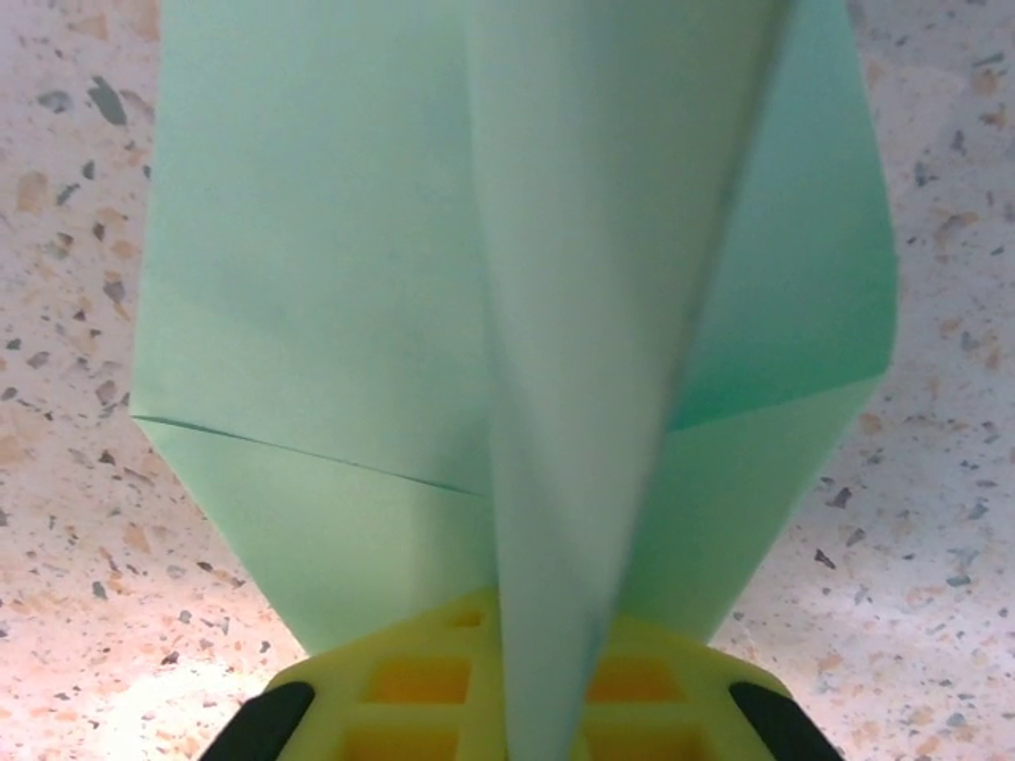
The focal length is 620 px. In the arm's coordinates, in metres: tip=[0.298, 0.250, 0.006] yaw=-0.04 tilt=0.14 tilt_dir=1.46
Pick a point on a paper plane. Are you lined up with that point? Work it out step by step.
Paper plane: pixel (474, 319)
Spot straight below the gripper: (519, 616)
Offset right in the image: about -0.006 m
Offset up in the image: about 0.046 m
Image right, in the arm's axes = (cos(yaw), sin(yaw)) = (cos(-0.04), sin(-0.04)) = (0.999, -0.040)
Image up, in the arm's axes = (-sin(yaw), cos(yaw)) = (0.040, 0.999)
Move = offset right * image right + offset up * image up = -0.006 * (0.999, -0.040) + 0.046 * (0.040, 0.999) = (-0.004, 0.046) m
Target = tip + move = (0.298, 0.250) + (-0.004, 0.046) = (0.294, 0.296) m
Distance to move = sqrt((-0.004)^2 + 0.046^2) = 0.046 m
Lined up (within 0.02 m)? 0.046 >= 0.02, so no
